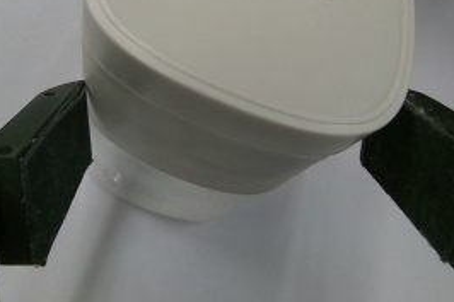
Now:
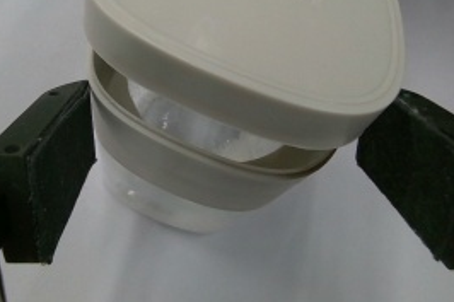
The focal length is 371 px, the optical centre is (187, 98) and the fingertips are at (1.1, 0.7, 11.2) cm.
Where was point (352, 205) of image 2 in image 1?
[342, 198]
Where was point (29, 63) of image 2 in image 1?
[6, 33]
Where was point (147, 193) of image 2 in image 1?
[134, 176]
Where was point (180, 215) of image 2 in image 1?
[170, 203]
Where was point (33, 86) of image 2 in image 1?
[9, 56]
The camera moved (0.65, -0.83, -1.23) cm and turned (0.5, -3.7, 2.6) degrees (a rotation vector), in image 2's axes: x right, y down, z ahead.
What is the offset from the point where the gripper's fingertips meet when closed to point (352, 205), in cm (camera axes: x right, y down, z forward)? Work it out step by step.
In image 1: (342, 198)
Lens distortion: small
With the camera's turn undone = (342, 198) rotated by (-0.5, 3.7, -2.6) degrees = (376, 197)
Disparity in x = 376 - 352 = 24 px
Pixels from centre = 376 - 187 = 189 px
Depth = (focal length * move right - pixels from centre * move ahead) / disparity = (371 * 0.65 - 189 * (-1.23)) / 24 = (241.15 - (-232.47)) / 24 = 473.62 / 24 = 19.7 cm
Right of the camera = (x - centre x) * depth / focal length = (352 - 187) * 19.7 / 371 = 8.8 cm
Down from the camera = (y - centre y) * depth / focal length = (205 - 98) * 19.7 / 371 = 5.7 cm
Offset = (right, down, depth) - fingertips = (8.8, 5.7, 19.7) - (1.1, 0.7, 11.2) = (7.7, 5.0, 8.5) cm
Between the fingers? no
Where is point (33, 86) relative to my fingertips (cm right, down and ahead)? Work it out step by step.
In image 1: (9, 56)
Lens distortion: small
With the camera's turn undone = (9, 56) rotated by (-0.5, 3.7, -2.6) degrees = (36, 68)
Disparity in y = 68 - 86 = -18 px
Pixels from centre = 68 - 98 = -30 px
Depth = (focal length * move down - pixels from centre * move ahead) / disparity = (371 * (-0.83) - (-30) * (-1.23)) / (-18) = (-307.93 - 36.9) / (-18) = -344.83 / (-18) = 19.2 cm
Right of the camera = (x - centre x) * depth / focal length = (33 - 187) * 19.2 / 371 = -8.0 cm
Down from the camera = (y - centre y) * depth / focal length = (86 - 98) * 19.2 / 371 = -0.6 cm
Offset = (right, down, depth) - fingertips = (-8.0, -0.6, 19.2) - (1.1, 0.7, 11.2) = (-9.1, -1.3, 8.0) cm
Between the fingers? no
